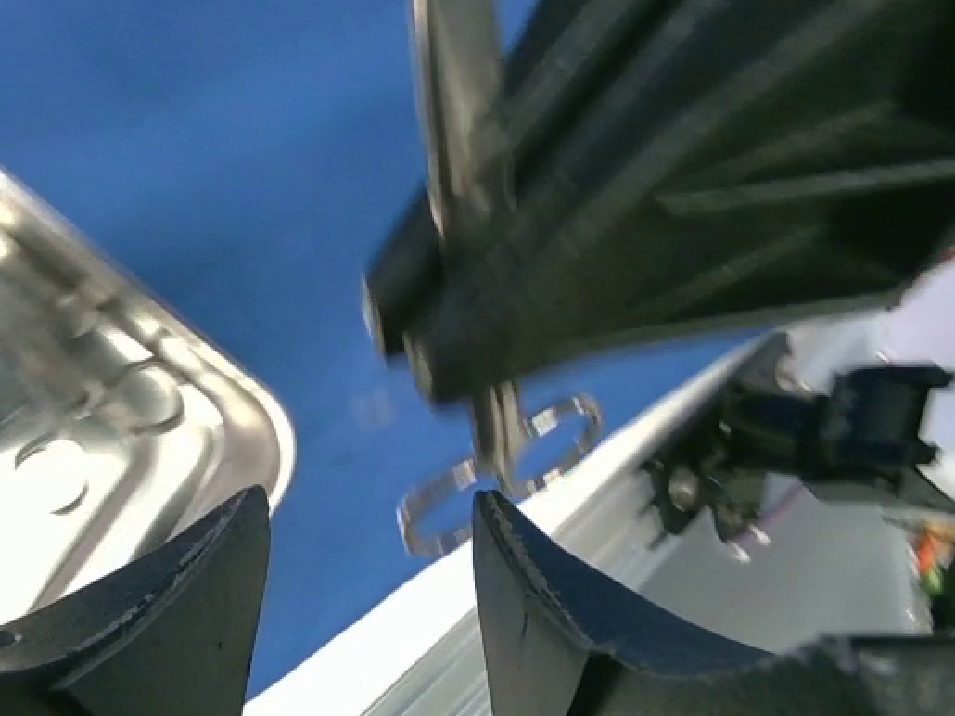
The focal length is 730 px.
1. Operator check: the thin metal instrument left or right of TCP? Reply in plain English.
Right, judging by the image.
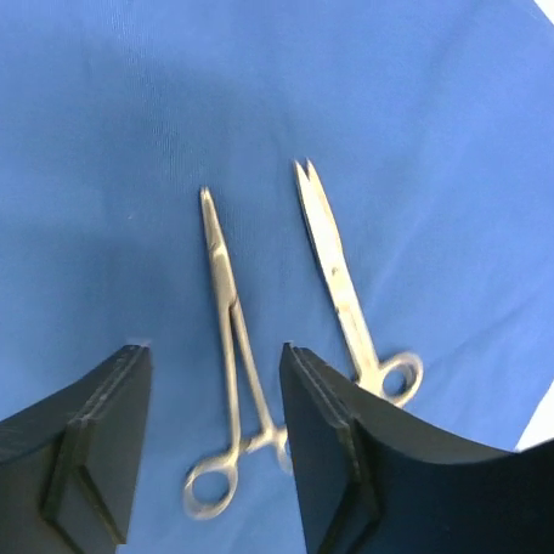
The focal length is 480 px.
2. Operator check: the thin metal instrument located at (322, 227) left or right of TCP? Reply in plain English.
Right, judging by the image.
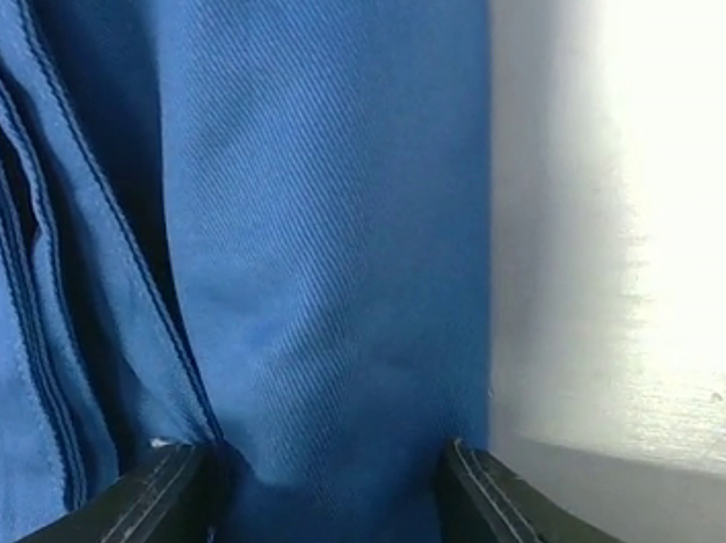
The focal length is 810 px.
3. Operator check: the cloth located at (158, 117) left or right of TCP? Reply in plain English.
Left, judging by the image.
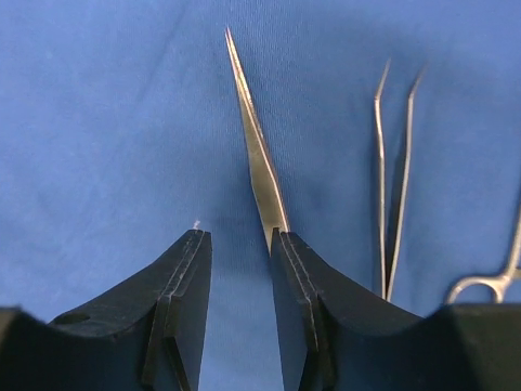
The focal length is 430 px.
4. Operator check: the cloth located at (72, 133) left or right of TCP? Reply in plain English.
Left, judging by the image.
